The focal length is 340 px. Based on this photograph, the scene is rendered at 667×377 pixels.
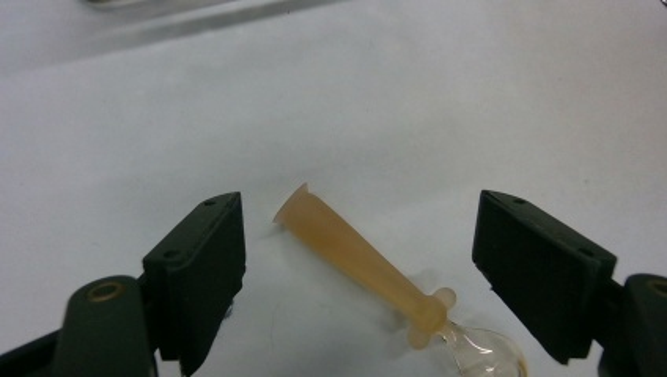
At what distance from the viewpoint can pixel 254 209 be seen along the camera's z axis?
0.150 m

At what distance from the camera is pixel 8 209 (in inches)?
5.38

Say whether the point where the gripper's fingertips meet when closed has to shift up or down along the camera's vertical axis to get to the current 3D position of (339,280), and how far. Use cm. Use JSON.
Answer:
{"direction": "down", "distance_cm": 3.2}

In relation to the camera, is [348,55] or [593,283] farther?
[348,55]

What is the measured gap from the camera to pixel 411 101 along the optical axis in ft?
0.555

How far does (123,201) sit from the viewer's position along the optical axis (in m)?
0.143

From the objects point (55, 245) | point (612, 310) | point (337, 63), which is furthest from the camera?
point (337, 63)

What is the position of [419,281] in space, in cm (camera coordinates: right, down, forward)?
(3.8, 4.2, 15.3)

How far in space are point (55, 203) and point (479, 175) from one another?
0.616ft

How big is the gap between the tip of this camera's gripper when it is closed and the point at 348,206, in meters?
0.042

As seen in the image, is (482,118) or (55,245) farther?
(482,118)

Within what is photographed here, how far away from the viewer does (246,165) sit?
15.3 cm

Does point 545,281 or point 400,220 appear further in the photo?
point 400,220

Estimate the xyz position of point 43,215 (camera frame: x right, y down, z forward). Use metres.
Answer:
(-0.118, 0.011, 0.138)

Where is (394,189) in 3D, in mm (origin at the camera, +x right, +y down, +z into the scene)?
(28, 0, 159)

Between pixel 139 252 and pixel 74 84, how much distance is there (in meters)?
0.081

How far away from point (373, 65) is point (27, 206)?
0.164 metres

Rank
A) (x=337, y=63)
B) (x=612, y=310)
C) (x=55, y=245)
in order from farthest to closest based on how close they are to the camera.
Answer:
(x=337, y=63) → (x=55, y=245) → (x=612, y=310)

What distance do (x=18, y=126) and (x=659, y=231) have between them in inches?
11.98

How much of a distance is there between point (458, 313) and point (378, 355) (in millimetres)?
41

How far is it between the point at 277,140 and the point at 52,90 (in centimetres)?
10.0

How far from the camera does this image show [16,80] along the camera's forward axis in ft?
0.481

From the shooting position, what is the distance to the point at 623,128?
18.1cm

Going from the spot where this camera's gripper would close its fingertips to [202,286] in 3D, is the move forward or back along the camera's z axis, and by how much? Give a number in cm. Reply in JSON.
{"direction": "back", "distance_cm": 4.3}

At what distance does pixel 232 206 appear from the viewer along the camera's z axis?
0.090 meters

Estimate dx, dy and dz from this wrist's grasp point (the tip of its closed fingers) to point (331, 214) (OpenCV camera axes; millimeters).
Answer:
(-11, 4, 35)

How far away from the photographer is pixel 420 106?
0.169 meters
